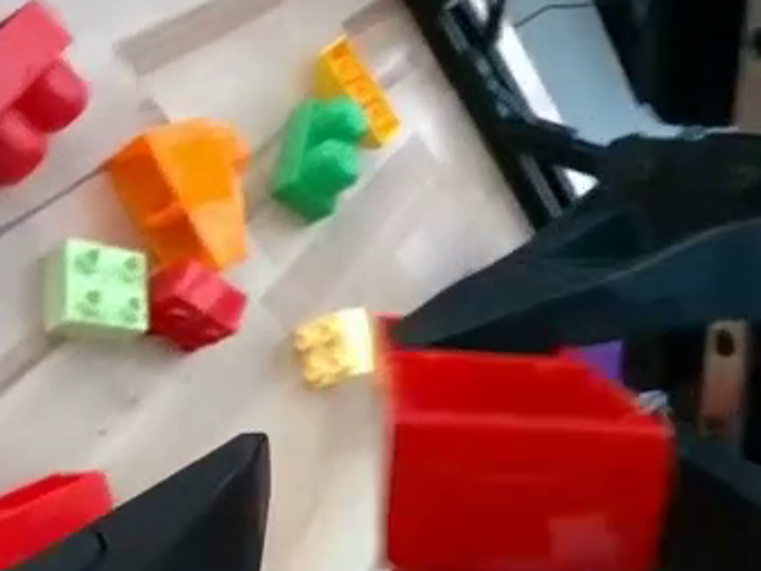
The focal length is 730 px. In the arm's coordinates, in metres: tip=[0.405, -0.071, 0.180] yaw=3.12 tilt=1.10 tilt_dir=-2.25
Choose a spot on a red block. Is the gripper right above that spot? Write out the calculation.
Red block: at (12, 91)
Where the gripper would land: (459, 458)
Error right in the image ≈ -0.026 m
Error up in the image ≈ 0.151 m
Image right, in the arm's axes = (cos(yaw), sin(yaw)) = (cos(3.12), sin(3.12)) = (-1.000, 0.022)
Image up, in the arm's axes = (-sin(yaw), cos(yaw)) = (-0.022, -1.000)
Move = error right × image right + error up × image up = -0.026 × (-1.000, 0.022) + 0.151 × (-0.022, -1.000) = (0.023, -0.152) m
Goal = tip + move = (0.405, -0.071) + (0.023, -0.152) = (0.428, -0.223) m
Length of the move = √(0.023² + (-0.152)²) = 0.154 m
Lined up (within 0.02 m)? 0.154 ≥ 0.02, so no
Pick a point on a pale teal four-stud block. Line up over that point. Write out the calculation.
Pale teal four-stud block: at (98, 303)
Where the gripper would land: (459, 458)
Error right in the image ≈ 0.021 m, after correcting for the viewing angle (in raw pixels, the point is left of the landing spot)
Error up in the image ≈ 0.090 m
Image right, in the arm's axes = (cos(yaw), sin(yaw)) = (cos(3.12), sin(3.12)) = (-1.000, 0.022)
Image up, in the arm's axes = (-sin(yaw), cos(yaw)) = (-0.022, -1.000)
Move = error right × image right + error up × image up = 0.021 × (-1.000, 0.022) + 0.090 × (-0.022, -1.000) = (-0.023, -0.090) m
Goal = tip + move = (0.405, -0.071) + (-0.023, -0.090) = (0.382, -0.161) m
Length of the move = √((-0.023)² + (-0.090)²) = 0.093 m
Lined up to begin with (within 0.02 m)? 0.093 ≥ 0.02, so no
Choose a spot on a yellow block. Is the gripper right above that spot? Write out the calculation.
Yellow block: at (344, 75)
Where the gripper would land: (459, 458)
Error right in the image ≈ 0.142 m, after correcting for the viewing angle (in raw pixels, the point is left of the landing spot)
Error up in the image ≈ 0.286 m
Image right, in the arm's axes = (cos(yaw), sin(yaw)) = (cos(3.12), sin(3.12)) = (-1.000, 0.022)
Image up, in the arm's axes = (-sin(yaw), cos(yaw)) = (-0.022, -1.000)
Move = error right × image right + error up × image up = 0.142 × (-1.000, 0.022) + 0.286 × (-0.022, -1.000) = (-0.148, -0.283) m
Goal = tip + move = (0.405, -0.071) + (-0.148, -0.283) = (0.257, -0.354) m
Length of the move = √((-0.148)² + (-0.283)²) = 0.319 m
Lined up (within 0.02 m)? 0.319 ≥ 0.02, so no
